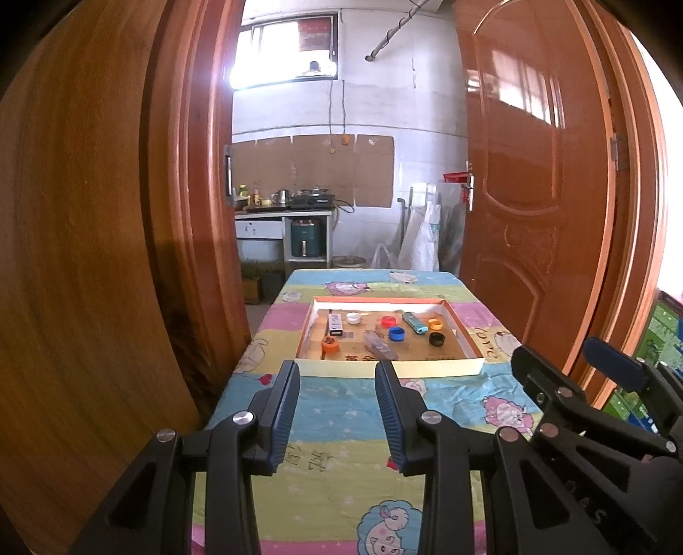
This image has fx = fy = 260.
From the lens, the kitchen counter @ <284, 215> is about 1.80 m away.
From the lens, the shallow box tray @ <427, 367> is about 0.37 m away.
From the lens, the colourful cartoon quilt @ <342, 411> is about 0.31 m away.
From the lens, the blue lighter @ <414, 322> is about 0.50 m away.
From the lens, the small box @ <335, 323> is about 0.50 m away.
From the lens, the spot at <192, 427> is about 0.26 m away.
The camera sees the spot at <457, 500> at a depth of 0.04 m.
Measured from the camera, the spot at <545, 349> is 0.61 m away.
